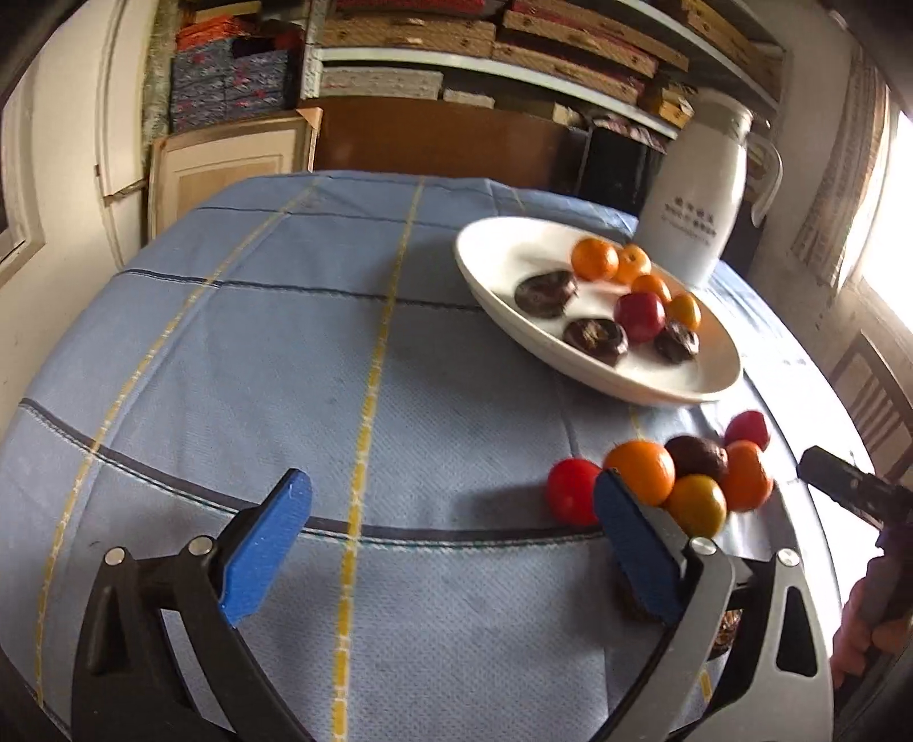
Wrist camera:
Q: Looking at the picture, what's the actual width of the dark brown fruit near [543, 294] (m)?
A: That'd be about 0.031 m.
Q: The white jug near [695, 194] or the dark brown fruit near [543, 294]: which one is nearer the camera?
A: The closer one is the dark brown fruit.
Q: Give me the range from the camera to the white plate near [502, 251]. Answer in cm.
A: It's about 29.9 cm away.
